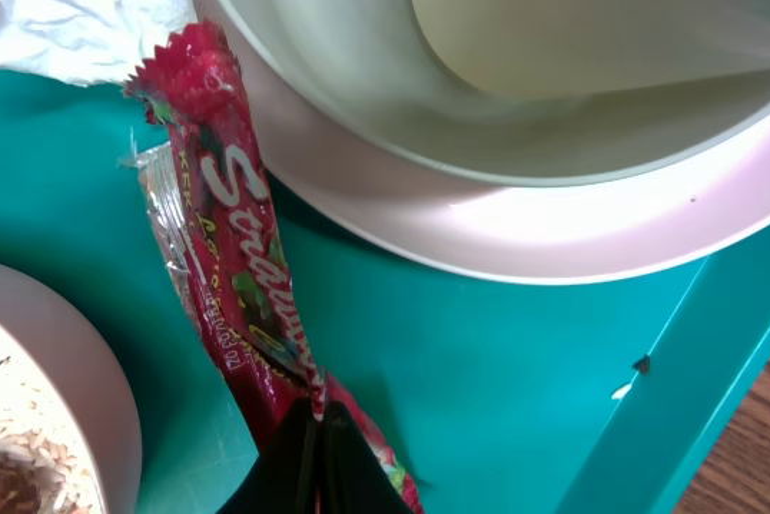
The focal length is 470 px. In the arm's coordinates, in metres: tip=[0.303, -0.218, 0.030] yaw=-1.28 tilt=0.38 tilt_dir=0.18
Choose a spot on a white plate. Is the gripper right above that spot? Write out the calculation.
White plate: at (614, 229)
Spot straight below the gripper: (309, 372)
Error right in the image ~ 0.072 m
Error up in the image ~ 0.040 m
Image right, in the arm's axes = (cos(yaw), sin(yaw)) = (cos(-1.28), sin(-1.28)) = (0.287, -0.958)
Image up, in the arm's axes = (-sin(yaw), cos(yaw)) = (0.958, 0.287)
Move = error right * image right + error up * image up = 0.072 * (0.287, -0.958) + 0.040 * (0.958, 0.287) = (0.059, -0.057) m
New position = tip + move = (0.303, -0.218) + (0.059, -0.057) = (0.362, -0.275) m
Length of the move = sqrt(0.059**2 + (-0.057)**2) = 0.082 m
Lined up (within 0.02 m)? 0.082 >= 0.02, so no
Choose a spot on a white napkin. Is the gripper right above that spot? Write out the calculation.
White napkin: at (78, 40)
Spot straight below the gripper: (309, 372)
Error right in the image ~ -0.045 m
Error up in the image ~ 0.074 m
Image right, in the arm's axes = (cos(yaw), sin(yaw)) = (cos(-1.28), sin(-1.28)) = (0.287, -0.958)
Image up, in the arm's axes = (-sin(yaw), cos(yaw)) = (0.958, 0.287)
Move = error right * image right + error up * image up = -0.045 * (0.287, -0.958) + 0.074 * (0.958, 0.287) = (0.058, 0.064) m
New position = tip + move = (0.303, -0.218) + (0.058, 0.064) = (0.361, -0.154) m
Length of the move = sqrt(0.058**2 + 0.064**2) = 0.086 m
Lined up (within 0.02 m)? 0.086 >= 0.02, so no
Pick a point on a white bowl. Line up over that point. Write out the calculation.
White bowl: at (10, 304)
Spot straight below the gripper: (309, 372)
Error right in the image ~ -0.058 m
Error up in the image ~ 0.025 m
Image right, in the arm's axes = (cos(yaw), sin(yaw)) = (cos(-1.28), sin(-1.28)) = (0.287, -0.958)
Image up, in the arm's axes = (-sin(yaw), cos(yaw)) = (0.958, 0.287)
Move = error right * image right + error up * image up = -0.058 * (0.287, -0.958) + 0.025 * (0.958, 0.287) = (0.007, 0.063) m
New position = tip + move = (0.303, -0.218) + (0.007, 0.063) = (0.310, -0.155) m
Length of the move = sqrt(0.007**2 + 0.063**2) = 0.063 m
Lined up before moving (within 0.02 m)? 0.063 >= 0.02, so no
